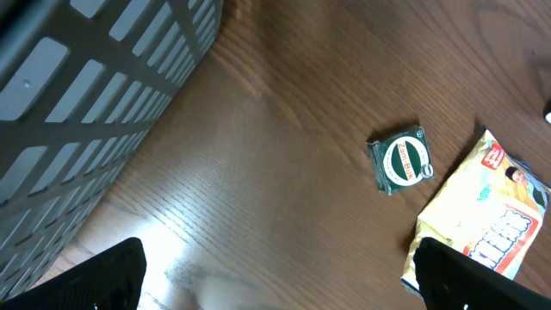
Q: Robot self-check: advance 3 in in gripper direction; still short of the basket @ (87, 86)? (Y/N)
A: N
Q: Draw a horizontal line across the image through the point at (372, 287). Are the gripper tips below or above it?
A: above
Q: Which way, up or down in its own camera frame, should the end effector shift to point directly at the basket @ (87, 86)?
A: up
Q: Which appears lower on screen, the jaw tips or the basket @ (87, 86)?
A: the jaw tips
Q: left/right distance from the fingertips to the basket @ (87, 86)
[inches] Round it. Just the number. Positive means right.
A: -3
